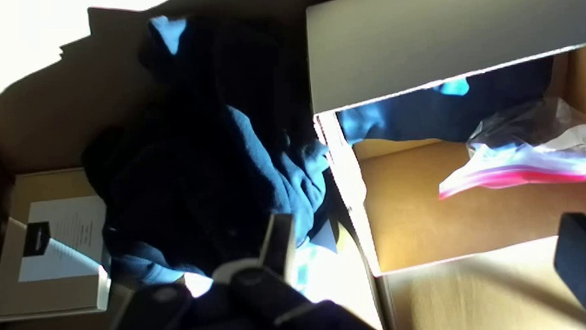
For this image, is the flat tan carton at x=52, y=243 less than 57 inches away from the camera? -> Yes.
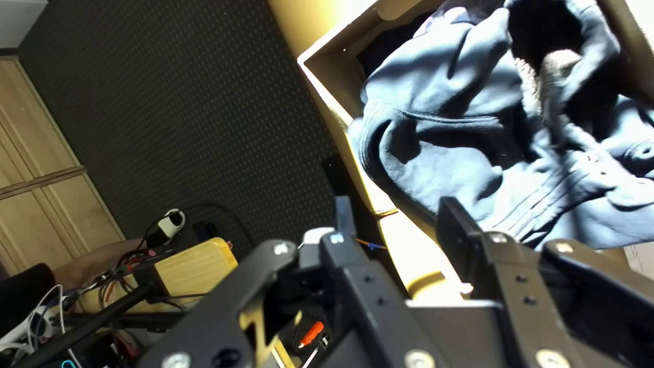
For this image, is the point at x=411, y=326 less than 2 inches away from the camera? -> No.
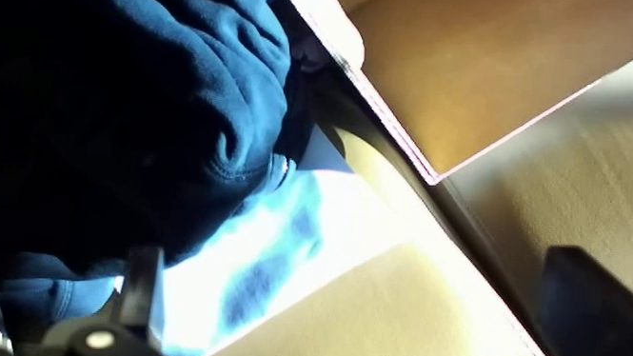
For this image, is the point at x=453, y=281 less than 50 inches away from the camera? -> Yes.
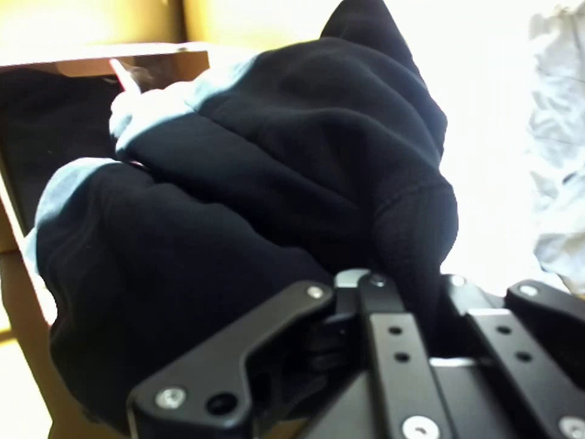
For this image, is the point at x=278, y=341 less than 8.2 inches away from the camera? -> Yes.
